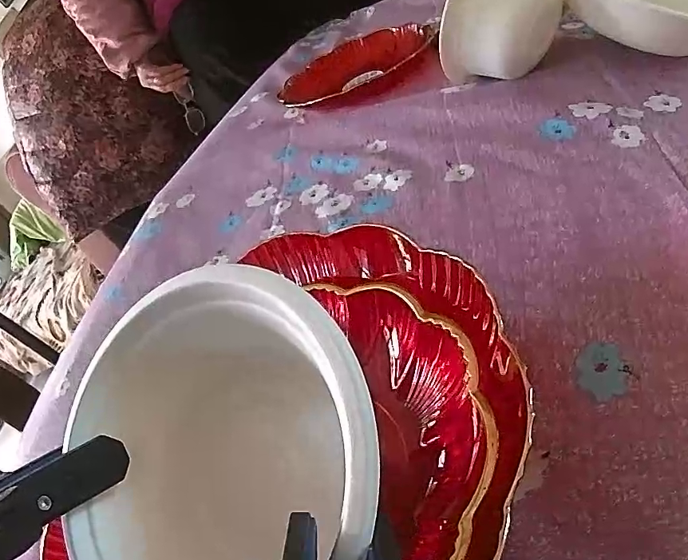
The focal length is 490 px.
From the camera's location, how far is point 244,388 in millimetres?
167

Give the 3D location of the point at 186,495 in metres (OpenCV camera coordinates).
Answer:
(-0.059, 0.077, 0.161)

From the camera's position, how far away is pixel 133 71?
2.426 ft

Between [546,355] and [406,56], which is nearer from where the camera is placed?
[546,355]

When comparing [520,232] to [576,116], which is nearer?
[520,232]

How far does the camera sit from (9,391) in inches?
31.81

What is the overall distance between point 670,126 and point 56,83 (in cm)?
98.0

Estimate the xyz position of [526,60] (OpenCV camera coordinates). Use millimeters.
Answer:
(127, -164, 310)

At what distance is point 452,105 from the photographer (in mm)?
343

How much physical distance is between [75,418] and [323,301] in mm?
113

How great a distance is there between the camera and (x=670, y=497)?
0.381ft

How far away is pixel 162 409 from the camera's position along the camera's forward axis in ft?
0.570

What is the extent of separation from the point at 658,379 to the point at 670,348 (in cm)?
1.4

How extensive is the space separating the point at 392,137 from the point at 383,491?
26.5 centimetres

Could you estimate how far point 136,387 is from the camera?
17.2 cm

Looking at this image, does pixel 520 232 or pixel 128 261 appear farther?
pixel 128 261

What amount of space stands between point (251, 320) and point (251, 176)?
0.932ft

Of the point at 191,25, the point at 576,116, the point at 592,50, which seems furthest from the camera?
the point at 191,25

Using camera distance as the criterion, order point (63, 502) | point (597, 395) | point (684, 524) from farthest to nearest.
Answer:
point (597, 395) → point (63, 502) → point (684, 524)

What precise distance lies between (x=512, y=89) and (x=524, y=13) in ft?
0.209

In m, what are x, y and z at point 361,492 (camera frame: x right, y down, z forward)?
(0.004, 0.047, 0.102)

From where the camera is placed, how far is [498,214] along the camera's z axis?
0.242 metres

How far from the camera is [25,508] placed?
11.7cm
